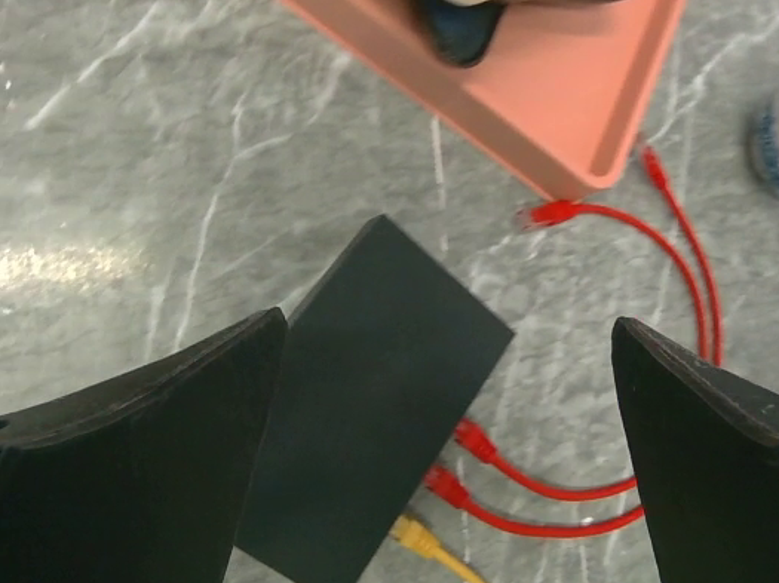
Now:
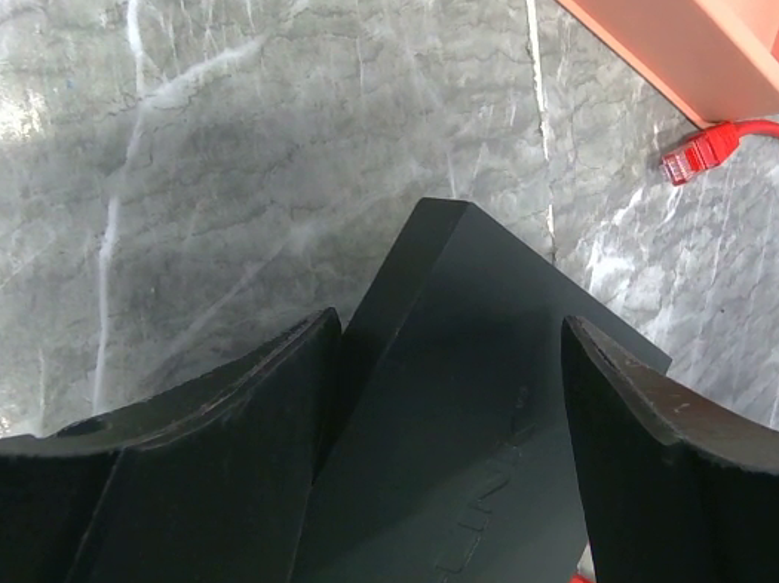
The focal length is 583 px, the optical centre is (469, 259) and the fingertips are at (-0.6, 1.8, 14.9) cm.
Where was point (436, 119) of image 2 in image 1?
[377, 180]
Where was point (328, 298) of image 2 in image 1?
[309, 260]
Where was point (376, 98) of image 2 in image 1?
[343, 166]
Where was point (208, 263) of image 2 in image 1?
[252, 230]
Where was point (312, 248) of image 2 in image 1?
[303, 233]
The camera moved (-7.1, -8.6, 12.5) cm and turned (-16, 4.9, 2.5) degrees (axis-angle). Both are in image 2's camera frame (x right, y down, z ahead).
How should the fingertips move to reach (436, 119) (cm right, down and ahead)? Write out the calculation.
In image 1: (377, 180)
Lens distortion: small
Corrected for the turn = (377, 180) rotated by (16, -4.9, -2.5) degrees = (307, 5)
Disparity in x = 307 - 436 = -129 px
Pixels from centre = 307 - 469 = -162 px
Depth = (focal length × move right - pixels from centre × move ahead) / disparity = (583 × (-7.1) - (-162) × 12.5) / (-129) = (-4139.3 - (-2025)) / (-129) = -2114.3 / (-129) = 16.4 cm
Right of the camera = (x - centre x) × depth / focal length = (436 - 469) × 16.4 / 583 = -0.9 cm
Down from the camera = (y - centre y) × depth / focal length = (119 - 259) × 16.4 / 583 = -3.9 cm
From the fingertips = (right, down, depth) - fingertips = (-0.9, -3.9, 16.4) - (-0.6, 1.8, 14.9) = (-0.3, -5.7, 1.5) cm
If I closed now, would that point be between the fingertips? no
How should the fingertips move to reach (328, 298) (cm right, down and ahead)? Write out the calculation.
In image 1: (309, 260)
Lens distortion: small
Corrected for the turn = (309, 260) rotated by (16, -4.9, -2.5) degrees = (243, 99)
Disparity in y = 99 - 298 = -199 px
Pixels from centre = 99 - 259 = -160 px
Depth = (focal length × move down - pixels from centre × move ahead) / disparity = (583 × (-8.6) - (-160) × 12.5) / (-199) = (-5013.8 - (-2000)) / (-199) = -3013.8 / (-199) = 15.1 cm
Right of the camera = (x - centre x) × depth / focal length = (328 - 469) × 15.1 / 583 = -3.7 cm
Down from the camera = (y - centre y) × depth / focal length = (298 - 259) × 15.1 / 583 = 1.0 cm
From the fingertips = (right, down, depth) - fingertips = (-3.7, 1.0, 15.1) - (-0.6, 1.8, 14.9) = (-3.1, -0.8, 0.2) cm
If I closed now, would that point be between the fingertips? maybe
